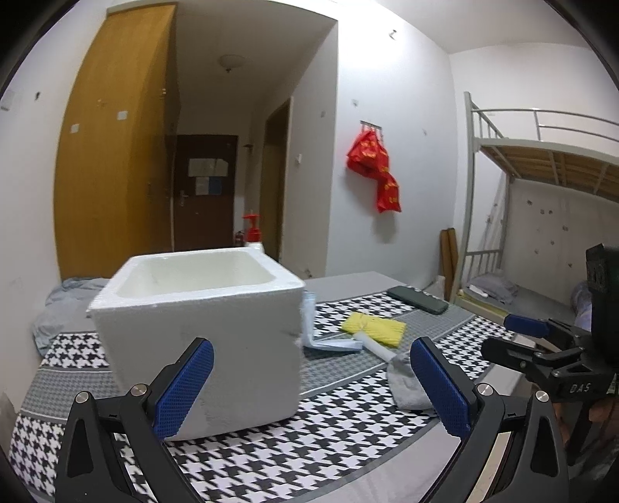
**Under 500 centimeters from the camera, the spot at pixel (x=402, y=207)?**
Yes.

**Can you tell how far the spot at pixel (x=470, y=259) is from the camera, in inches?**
Its depth is about 69.1 inches.

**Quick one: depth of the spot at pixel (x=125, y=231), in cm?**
I'd say 105.8 centimeters.

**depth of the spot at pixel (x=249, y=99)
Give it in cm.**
I'd estimate 293.4 centimeters.

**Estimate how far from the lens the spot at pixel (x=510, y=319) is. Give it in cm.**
The spot at pixel (x=510, y=319) sits about 18.9 centimeters away.

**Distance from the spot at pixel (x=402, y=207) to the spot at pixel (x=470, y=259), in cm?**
They're about 77.8 centimeters apart.

